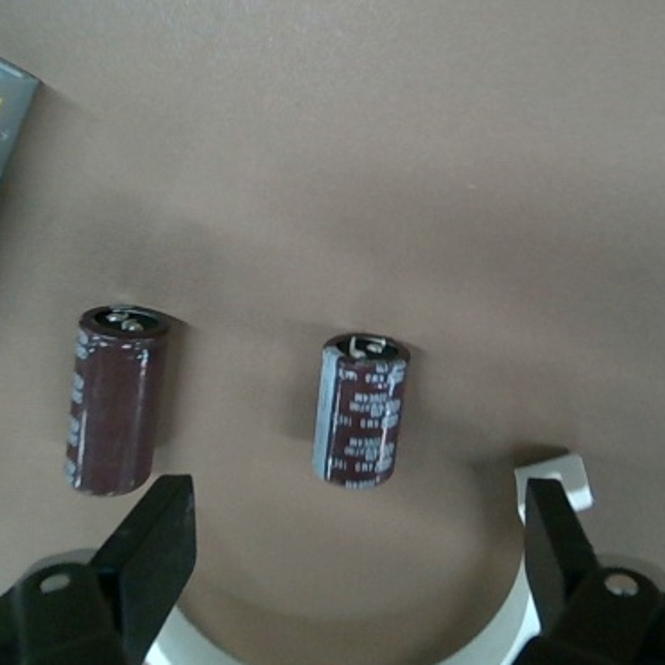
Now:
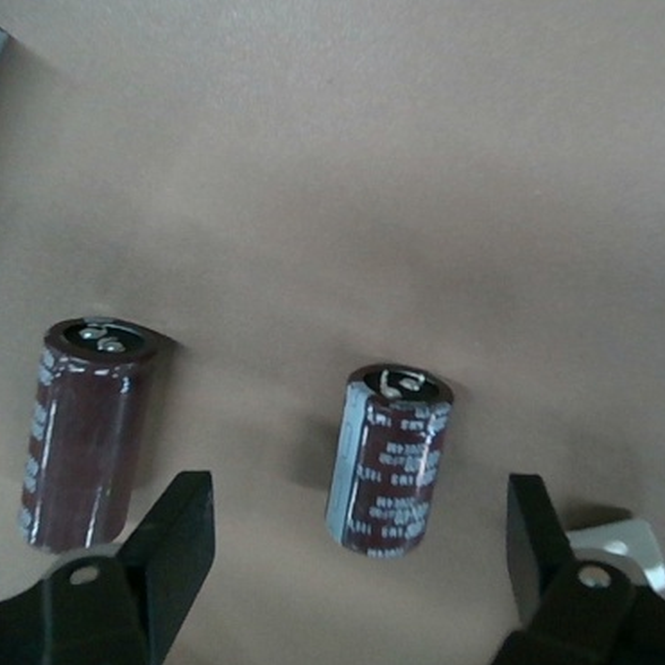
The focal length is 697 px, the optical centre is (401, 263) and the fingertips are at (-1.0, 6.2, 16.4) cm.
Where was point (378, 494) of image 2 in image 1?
[350, 436]
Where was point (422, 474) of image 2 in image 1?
[386, 418]
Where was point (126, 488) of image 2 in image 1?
[150, 441]
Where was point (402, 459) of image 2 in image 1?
[368, 407]
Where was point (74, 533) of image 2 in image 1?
[110, 478]
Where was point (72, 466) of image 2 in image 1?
[105, 424]
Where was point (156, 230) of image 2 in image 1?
[164, 232]
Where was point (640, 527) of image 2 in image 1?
[574, 461]
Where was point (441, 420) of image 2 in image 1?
[399, 374]
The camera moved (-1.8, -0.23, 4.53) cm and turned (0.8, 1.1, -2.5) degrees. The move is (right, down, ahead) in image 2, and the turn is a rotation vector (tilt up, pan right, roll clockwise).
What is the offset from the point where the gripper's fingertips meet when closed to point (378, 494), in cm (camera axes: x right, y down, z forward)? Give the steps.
Match in image 1: (350, 436)
Lens distortion: small
Without the rotation = (350, 436) rotated by (-0.8, -1.1, 2.5) degrees = (329, 444)
Disparity in y = 444 - 494 = -50 px
Pixels from centre = 444 - 263 = 181 px
Depth = (focal length * move down - pixels from centre * move ahead) / disparity = (697 * (-0.23) - 181 * 4.53) / (-50) = (-160.31 - 819.93) / (-50) = -980.24 / (-50) = 19.6 cm
Right of the camera = (x - centre x) * depth / focal length = (378 - 401) * 19.6 / 697 = -0.6 cm
Down from the camera = (y - centre y) * depth / focal length = (494 - 263) * 19.6 / 697 = 6.5 cm
From the fingertips = (right, down, depth) - fingertips = (-0.6, 6.5, 19.6) - (-1.0, 6.2, 16.4) = (0.4, 0.3, 3.2) cm
Between the fingers? no
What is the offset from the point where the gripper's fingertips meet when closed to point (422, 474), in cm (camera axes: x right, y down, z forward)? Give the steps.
Match in image 1: (386, 418)
Lens distortion: small
Without the rotation = (386, 418) rotated by (-0.8, -1.1, 2.5) degrees = (366, 427)
Disparity in x = 366 - 422 = -56 px
Pixels from centre = 366 - 401 = -35 px
Depth = (focal length * move right - pixels from centre * move ahead) / disparity = (697 * (-1.8) - (-35) * 4.53) / (-56) = (-1254.6 - (-158.55)) / (-56) = -1096.05 / (-56) = 19.6 cm
Right of the camera = (x - centre x) * depth / focal length = (422 - 401) * 19.6 / 697 = 0.6 cm
Down from the camera = (y - centre y) * depth / focal length = (474 - 263) * 19.6 / 697 = 5.9 cm
From the fingertips = (right, down, depth) - fingertips = (0.6, 5.9, 19.6) - (-1.0, 6.2, 16.4) = (1.6, -0.3, 3.2) cm
Between the fingers? no
